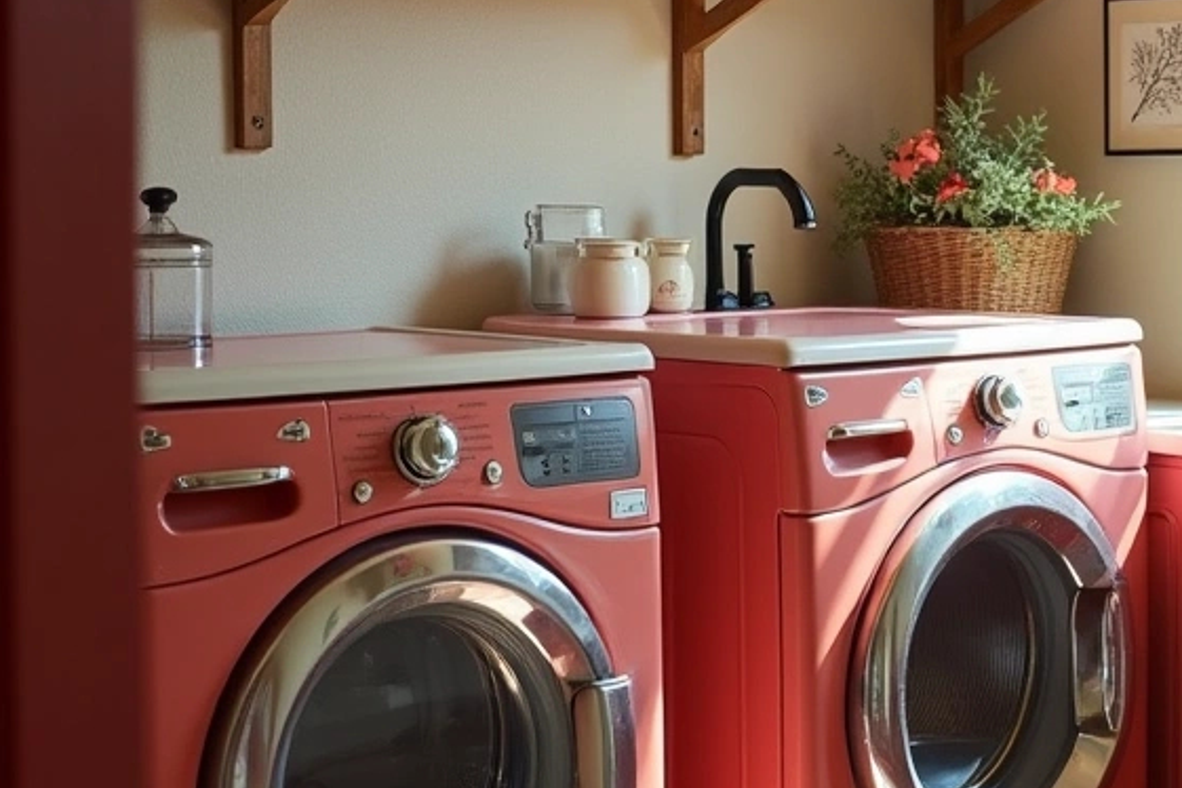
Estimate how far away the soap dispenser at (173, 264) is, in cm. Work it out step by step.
Edge pixels: (172, 188), (171, 351)
True size ≈ 20.1 cm
Size in the image = √((172 − 171)² + (351 − 188)²) = 163 px
Focal length ≈ 2410 px
Distance from the camera = focal length × true size ÷ size in the image = 2410 × 20.1 ÷ 163 = 297.2 cm
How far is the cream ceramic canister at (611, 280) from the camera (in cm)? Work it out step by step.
Edge pixels: (611, 239), (611, 322)
True size ≈ 11.5 cm
Size in the image = 322 − 239 = 83 px
Distance from the camera = focal length × true size ÷ size in the image = 2410 × 11.5 ÷ 83 = 333.9 cm
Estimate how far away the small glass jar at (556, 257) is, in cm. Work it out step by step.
Edge pixels: (564, 204), (564, 315)
True size ≈ 16.0 cm
Size in the image = 315 − 204 = 111 px
Distance from the camera = focal length × true size ÷ size in the image = 2410 × 16.0 ÷ 111 = 347.4 cm
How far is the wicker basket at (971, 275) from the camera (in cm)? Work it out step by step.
Edge pixels: (869, 266), (1071, 270)
True size ≈ 31.4 cm
Size in the image = √((1071 − 869)² + (270 − 266)²) = 202 px
Distance from the camera = focal length × true size ÷ size in the image = 2410 × 31.4 ÷ 202 = 374.6 cm
